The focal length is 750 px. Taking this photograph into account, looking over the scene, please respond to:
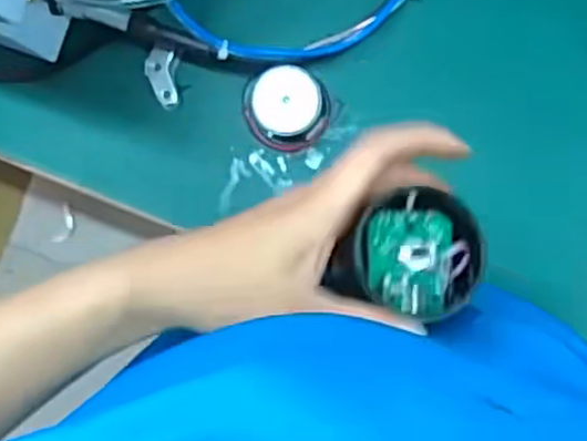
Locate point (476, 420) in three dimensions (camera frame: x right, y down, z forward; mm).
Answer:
(52, 56, 207)

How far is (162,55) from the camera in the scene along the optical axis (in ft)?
1.684

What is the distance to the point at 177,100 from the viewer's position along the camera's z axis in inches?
20.38

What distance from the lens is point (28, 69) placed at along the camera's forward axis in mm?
519

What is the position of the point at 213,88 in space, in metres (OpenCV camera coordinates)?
(-0.052, -0.088, 0.516)

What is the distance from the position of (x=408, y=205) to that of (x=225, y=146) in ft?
0.731

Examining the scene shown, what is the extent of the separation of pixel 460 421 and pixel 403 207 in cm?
12.8

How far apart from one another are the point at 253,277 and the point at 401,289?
0.201 feet

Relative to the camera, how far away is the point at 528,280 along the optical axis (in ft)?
1.636

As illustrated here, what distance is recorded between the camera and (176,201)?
0.524 metres

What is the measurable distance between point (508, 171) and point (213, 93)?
0.676ft

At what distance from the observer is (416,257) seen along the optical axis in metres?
0.307

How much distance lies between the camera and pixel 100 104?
0.526m

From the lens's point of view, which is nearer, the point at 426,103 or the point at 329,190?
the point at 329,190

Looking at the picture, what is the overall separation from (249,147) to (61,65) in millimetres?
134

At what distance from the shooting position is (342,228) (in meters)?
0.312

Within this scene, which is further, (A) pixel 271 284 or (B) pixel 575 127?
(B) pixel 575 127

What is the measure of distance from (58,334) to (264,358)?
13.2cm

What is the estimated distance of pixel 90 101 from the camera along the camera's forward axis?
52.6 centimetres

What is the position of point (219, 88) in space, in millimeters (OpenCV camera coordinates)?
(-48, -88, 515)
